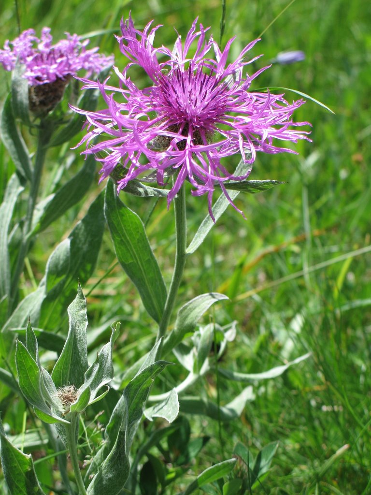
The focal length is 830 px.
estimated 3D distance, the hairy leaf at pixel (135,253) to the green stem at pixel (31,206) - 4.4 cm
measured depth of the flower floret at pixel (187,114) - 19.7 cm
front-most of pixel (79,315), pixel (51,56) - pixel (79,315)
the hairy leaf at pixel (135,253) camera depth - 22.1 cm
measured depth of the green stem at pixel (31,206) - 24.8 cm
